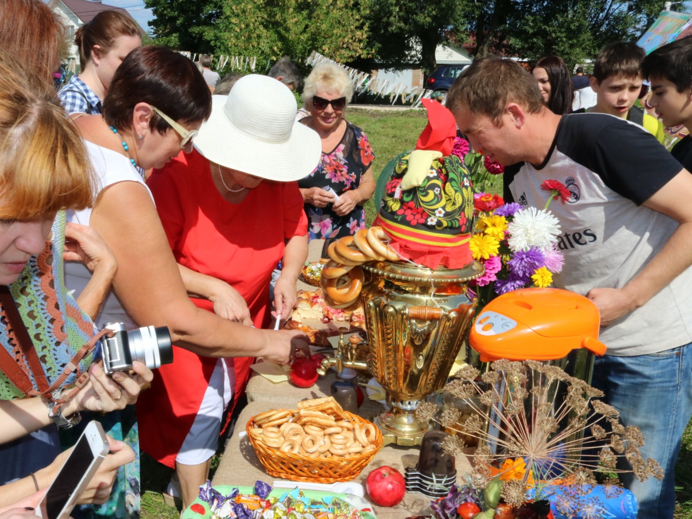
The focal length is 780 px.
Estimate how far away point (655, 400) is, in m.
1.829
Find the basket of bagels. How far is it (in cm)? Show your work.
Pixel: (313, 442)
Opposite edges: (249, 439), (383, 444)
Size in pixels = sqrt((383 - 249)**2 + (444 - 439)**2) = 134 px
True size ~ 26.3 cm
Depth = focal length * true size / size in pixels = 780 * 26.3 / 134 = 153.1 cm
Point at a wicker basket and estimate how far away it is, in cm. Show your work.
Pixel: (313, 464)
Opposite edges: (258, 459), (378, 452)
Size in pixels = sqrt((378 - 258)**2 + (459 - 452)**2) = 120 px
True size ~ 23.1 cm
Depth = focal length * true size / size in pixels = 780 * 23.1 / 120 = 150.2 cm
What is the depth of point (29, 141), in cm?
118.0
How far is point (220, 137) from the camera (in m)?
1.930
